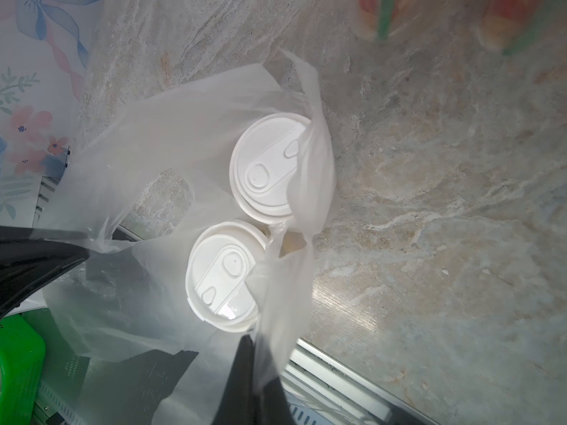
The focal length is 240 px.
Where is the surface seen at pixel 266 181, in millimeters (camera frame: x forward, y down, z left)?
(197, -24, 16)

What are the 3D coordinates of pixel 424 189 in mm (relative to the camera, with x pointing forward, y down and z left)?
(343, -29, -186)

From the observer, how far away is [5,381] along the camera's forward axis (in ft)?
1.439

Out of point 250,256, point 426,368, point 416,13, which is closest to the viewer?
point 250,256

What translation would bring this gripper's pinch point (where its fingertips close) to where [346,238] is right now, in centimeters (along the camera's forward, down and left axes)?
(27.3, -1.5, -10.1)

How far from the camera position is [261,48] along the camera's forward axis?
0.377 meters

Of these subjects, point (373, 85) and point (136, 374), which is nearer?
point (373, 85)

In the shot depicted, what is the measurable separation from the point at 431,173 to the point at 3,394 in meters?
0.899

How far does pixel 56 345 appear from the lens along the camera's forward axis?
1.721 ft

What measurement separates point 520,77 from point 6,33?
0.803m

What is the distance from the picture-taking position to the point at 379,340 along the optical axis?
367 millimetres

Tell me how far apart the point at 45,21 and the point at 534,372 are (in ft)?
3.138

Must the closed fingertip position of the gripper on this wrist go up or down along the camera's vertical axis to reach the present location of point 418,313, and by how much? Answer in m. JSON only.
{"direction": "down", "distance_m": 0.081}

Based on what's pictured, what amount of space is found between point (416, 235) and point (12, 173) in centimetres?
78.7

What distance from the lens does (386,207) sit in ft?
1.161

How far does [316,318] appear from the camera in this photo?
0.385m

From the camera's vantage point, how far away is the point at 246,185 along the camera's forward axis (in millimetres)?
198

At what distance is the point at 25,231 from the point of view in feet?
0.372

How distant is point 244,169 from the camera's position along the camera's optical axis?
0.198 meters

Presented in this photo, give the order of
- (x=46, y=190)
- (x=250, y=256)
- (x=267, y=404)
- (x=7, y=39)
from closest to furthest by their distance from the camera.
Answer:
(x=267, y=404)
(x=250, y=256)
(x=7, y=39)
(x=46, y=190)

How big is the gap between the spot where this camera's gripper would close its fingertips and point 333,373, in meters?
0.354

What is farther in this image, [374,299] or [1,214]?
[1,214]

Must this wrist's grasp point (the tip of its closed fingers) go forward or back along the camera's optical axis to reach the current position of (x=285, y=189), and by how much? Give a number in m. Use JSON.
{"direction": "forward", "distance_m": 0.102}

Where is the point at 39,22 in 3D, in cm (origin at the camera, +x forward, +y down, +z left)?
(41.9, -35.0, 48.1)

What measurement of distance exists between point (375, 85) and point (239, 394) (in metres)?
0.379

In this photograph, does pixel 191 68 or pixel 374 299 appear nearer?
pixel 374 299

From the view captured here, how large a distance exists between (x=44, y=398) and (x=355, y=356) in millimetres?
776
